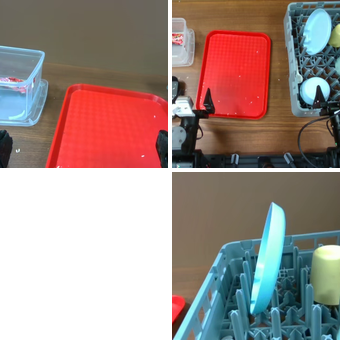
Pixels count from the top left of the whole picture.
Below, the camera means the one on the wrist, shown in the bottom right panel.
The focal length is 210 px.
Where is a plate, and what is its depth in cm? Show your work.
Pixel: (267, 261)
Edge pixels: (258, 313), (279, 206)
Size in pixels = sqrt((279 - 258)^2 + (313 - 206)^2) = 109 px
Actual size ≈ 14.5 cm
Depth = focal length * actual size / size in pixels = 210 * 14.5 / 109 = 27.9 cm
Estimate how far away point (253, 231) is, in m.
0.576
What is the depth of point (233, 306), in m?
0.378
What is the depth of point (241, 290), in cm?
31.9
